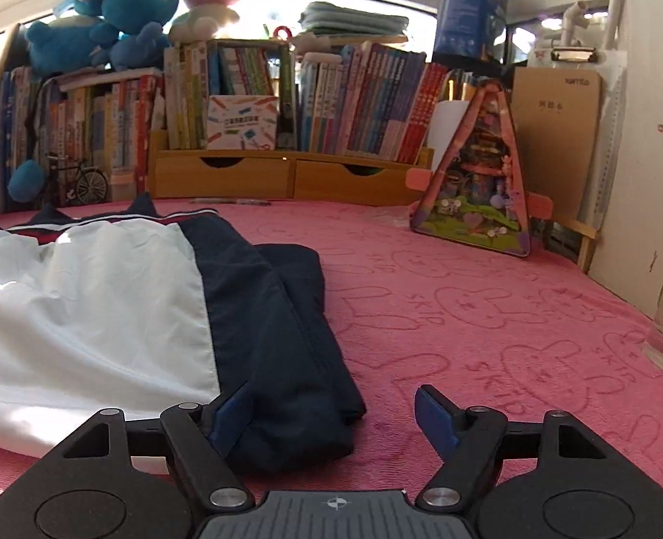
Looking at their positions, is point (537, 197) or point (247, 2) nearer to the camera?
point (537, 197)

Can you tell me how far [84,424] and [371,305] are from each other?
21.9 cm

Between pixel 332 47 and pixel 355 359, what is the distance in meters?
0.593

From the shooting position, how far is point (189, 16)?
1.744ft

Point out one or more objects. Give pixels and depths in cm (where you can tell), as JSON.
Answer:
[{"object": "triangular toy house", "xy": [474, 180], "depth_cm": 44.2}, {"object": "navy sleeve", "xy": [290, 383]}]

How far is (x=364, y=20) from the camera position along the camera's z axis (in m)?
0.581

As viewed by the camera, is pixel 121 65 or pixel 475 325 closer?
pixel 475 325

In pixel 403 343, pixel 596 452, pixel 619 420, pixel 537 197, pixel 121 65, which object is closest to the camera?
pixel 596 452

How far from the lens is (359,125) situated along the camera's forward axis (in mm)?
603

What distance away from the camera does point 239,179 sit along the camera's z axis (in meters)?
0.586

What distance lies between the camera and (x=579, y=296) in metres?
0.294

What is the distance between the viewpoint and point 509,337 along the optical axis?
22.3 centimetres

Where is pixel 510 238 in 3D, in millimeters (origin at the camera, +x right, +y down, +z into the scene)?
(228, -43, 424)

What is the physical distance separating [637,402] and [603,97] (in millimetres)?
492

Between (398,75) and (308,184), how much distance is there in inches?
10.42

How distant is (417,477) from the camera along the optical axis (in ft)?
0.400

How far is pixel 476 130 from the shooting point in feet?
1.419

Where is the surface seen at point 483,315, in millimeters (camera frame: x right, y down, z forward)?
(115, 33, 255)
